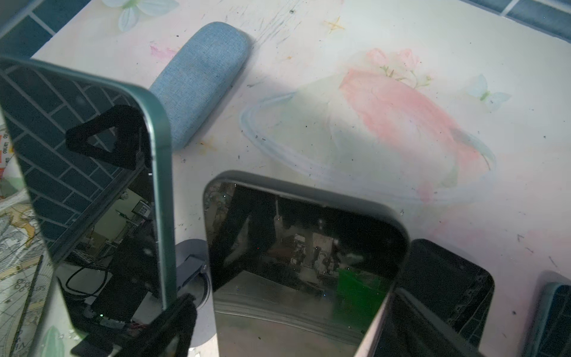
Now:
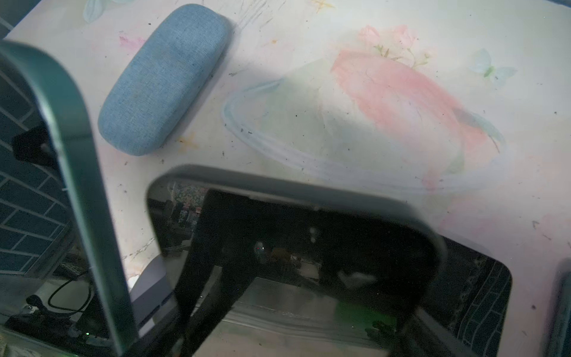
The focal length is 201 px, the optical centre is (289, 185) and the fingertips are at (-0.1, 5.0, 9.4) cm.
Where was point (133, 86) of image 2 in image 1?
[164, 93]
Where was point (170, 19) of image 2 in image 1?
[198, 35]
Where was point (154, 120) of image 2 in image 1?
[180, 124]
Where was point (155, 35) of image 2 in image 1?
[185, 49]
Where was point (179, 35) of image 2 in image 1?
[205, 50]
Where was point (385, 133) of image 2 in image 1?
[386, 146]
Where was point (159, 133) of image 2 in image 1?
[184, 136]
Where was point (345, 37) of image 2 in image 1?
[354, 57]
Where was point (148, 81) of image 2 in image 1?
[177, 90]
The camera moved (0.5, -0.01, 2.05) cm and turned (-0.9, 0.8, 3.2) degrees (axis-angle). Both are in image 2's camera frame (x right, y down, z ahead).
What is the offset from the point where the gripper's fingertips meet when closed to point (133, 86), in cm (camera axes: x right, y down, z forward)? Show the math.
Same point in image 1: (164, 93)
Lens distortion: small
Corrected for the turn = (164, 93) rotated by (0.9, -0.8, -3.2) degrees = (154, 96)
Parallax in x = 154 − 133 = 21 px
Pixels from centre = 154 − 289 = -135 px
Depth = (focal length × move right − pixels from centre × move ahead) ÷ parallax = (201 × 0.5 − (-135) × 2.05) ÷ 21 = (100.5 − (-276.75)) ÷ 21 = 377.25 ÷ 21 = 18.0 cm
Right of the camera ≈ -14.0 cm
Down from the camera ≈ -8.4 cm
Offset = (right, down, depth) − fingertips = (-14.0, -8.4, 18.0) − (-0.1, 5.0, 9.4) = (-13.9, -13.4, 8.6) cm
Between the fingers? no
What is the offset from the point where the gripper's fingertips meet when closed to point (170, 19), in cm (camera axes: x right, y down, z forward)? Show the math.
Same point in image 1: (198, 35)
Lens distortion: small
Corrected for the turn = (198, 35) rotated by (0.9, -0.8, -3.2) degrees = (185, 35)
Parallax in y = 35 − 19 = 16 px
Pixels from centre = 35 − 185 = -150 px
Depth = (focal length × move down − pixels from centre × move ahead) ÷ parallax = (201 × (-0.01) − (-150) × 2.05) ÷ 16 = (-2.01 − (-307.5)) ÷ 16 = 305.49 ÷ 16 = 19.1 cm
Right of the camera ≈ -11.4 cm
Down from the camera ≈ -14.8 cm
Offset = (right, down, depth) − fingertips = (-11.4, -14.8, 19.1) − (-0.1, 5.0, 9.4) = (-11.3, -19.8, 9.7) cm
Between the fingers? no
